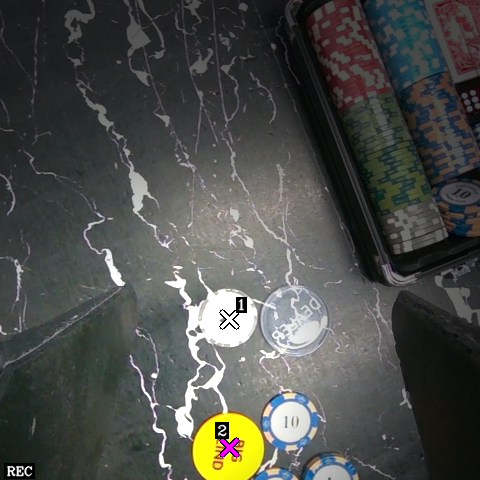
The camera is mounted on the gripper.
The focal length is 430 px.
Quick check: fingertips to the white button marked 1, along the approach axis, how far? 68 mm from the fingertips.
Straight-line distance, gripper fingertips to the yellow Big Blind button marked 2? I'd put it at 192 mm.
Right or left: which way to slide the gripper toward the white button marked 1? left
